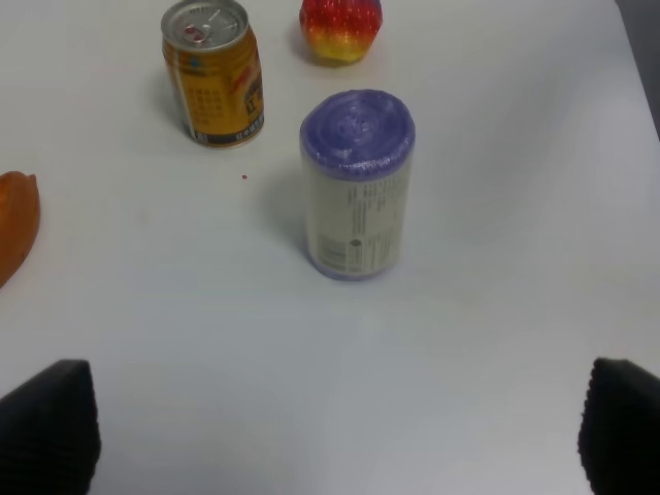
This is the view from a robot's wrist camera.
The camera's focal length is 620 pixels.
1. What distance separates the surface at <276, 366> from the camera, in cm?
The camera is 35.0 cm from the surface at <276, 366>.
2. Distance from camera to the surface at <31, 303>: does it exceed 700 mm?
no
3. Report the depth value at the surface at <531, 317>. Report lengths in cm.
It's roughly 36.4 cm from the lens.
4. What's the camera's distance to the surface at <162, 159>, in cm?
The depth is 44.7 cm.
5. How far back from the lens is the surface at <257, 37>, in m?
It's 0.527 m away.
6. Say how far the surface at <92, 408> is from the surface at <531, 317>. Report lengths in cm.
Roughly 29.6 cm in a straight line.
